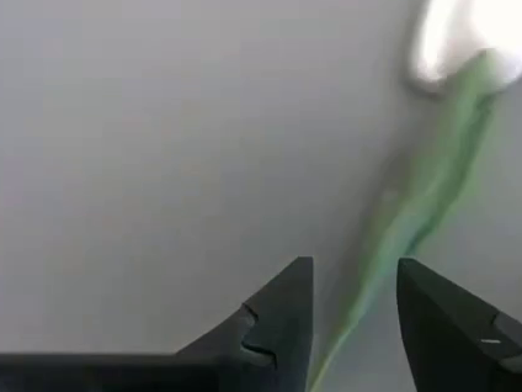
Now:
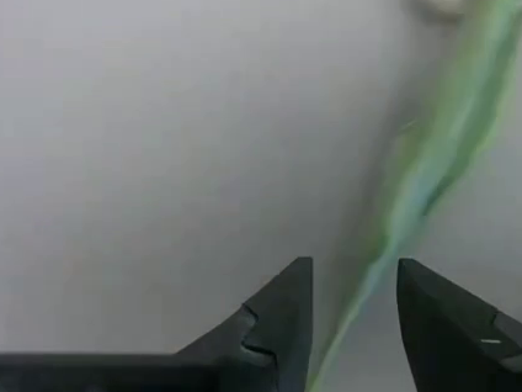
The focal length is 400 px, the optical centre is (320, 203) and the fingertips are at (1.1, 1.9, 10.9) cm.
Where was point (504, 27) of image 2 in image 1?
[471, 113]
